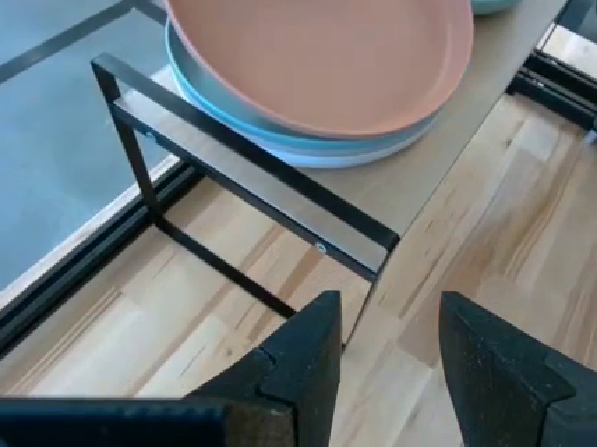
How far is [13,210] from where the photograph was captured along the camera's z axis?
142.7 cm

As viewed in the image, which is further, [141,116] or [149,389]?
[149,389]

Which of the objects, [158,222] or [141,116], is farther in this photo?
[158,222]

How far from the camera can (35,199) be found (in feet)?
4.754

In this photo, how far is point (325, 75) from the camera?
10.82 inches

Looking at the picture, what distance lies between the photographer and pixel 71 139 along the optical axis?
62.12 inches

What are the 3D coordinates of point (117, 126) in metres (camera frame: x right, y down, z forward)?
(-0.119, -0.065, 0.319)

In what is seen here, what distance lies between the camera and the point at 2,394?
0.363 m

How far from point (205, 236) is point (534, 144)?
38.9cm

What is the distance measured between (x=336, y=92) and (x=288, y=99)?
0.032 metres

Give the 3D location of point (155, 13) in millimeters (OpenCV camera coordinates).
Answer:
(-581, -869, 1963)

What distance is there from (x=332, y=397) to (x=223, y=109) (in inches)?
7.86

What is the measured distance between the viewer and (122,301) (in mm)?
387

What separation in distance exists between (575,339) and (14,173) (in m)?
1.599

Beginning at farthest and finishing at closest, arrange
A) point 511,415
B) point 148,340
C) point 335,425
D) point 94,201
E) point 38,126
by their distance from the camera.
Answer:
point 38,126
point 94,201
point 148,340
point 335,425
point 511,415

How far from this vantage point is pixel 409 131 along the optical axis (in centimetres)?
26.2

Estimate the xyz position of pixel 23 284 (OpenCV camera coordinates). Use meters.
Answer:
(-0.215, 0.049, 0.382)

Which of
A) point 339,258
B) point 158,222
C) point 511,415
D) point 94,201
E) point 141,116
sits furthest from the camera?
point 94,201

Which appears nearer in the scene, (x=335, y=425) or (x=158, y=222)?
(x=335, y=425)

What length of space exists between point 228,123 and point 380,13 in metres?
0.131

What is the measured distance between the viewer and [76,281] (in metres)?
0.387

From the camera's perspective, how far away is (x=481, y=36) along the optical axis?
36.1cm

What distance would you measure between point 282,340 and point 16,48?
2.112m
